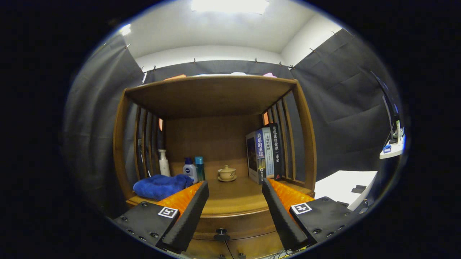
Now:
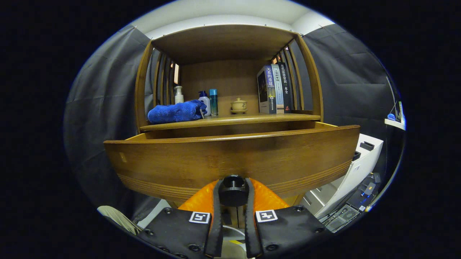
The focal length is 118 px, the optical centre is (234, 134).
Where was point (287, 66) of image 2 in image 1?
[280, 126]
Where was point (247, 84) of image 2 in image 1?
[236, 146]
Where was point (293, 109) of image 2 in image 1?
[284, 176]
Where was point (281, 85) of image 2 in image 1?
[271, 153]
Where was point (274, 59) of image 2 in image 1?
[265, 114]
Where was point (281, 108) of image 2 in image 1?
[272, 177]
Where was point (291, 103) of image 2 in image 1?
[282, 170]
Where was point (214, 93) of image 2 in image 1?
[200, 162]
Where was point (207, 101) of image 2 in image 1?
[193, 169]
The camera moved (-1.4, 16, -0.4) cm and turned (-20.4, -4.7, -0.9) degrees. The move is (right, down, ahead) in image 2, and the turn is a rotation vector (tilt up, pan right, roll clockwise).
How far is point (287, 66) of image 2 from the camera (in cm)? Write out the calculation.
Same point in image 1: (280, 126)
Lens distortion: too large to triangulate
Depth by eye ≈ 36.8 cm
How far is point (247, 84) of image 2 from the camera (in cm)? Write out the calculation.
Same point in image 1: (236, 146)
Lens distortion: too large to triangulate
Depth by eye ≈ 55.7 cm
